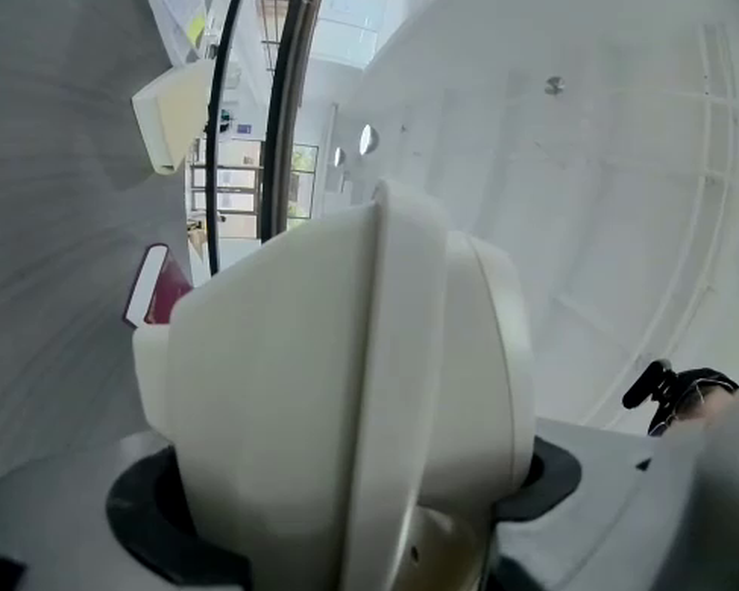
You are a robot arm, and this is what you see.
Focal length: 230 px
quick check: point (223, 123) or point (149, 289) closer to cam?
Point (149, 289)
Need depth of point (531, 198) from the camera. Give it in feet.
8 ft
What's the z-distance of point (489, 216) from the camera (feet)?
10 ft
